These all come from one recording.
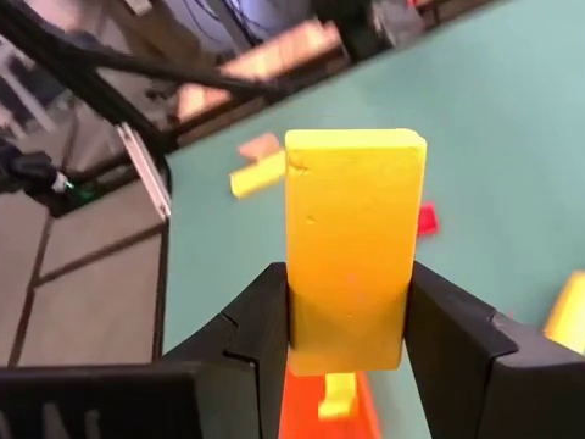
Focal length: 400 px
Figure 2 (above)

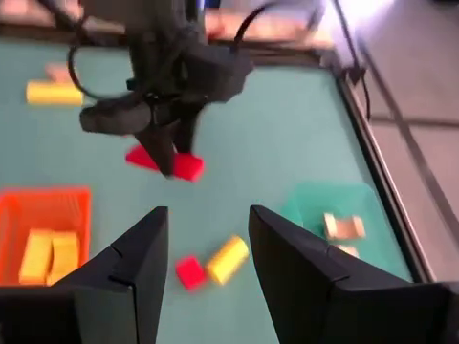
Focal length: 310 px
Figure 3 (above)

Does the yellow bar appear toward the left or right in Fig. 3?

left

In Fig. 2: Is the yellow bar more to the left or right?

right

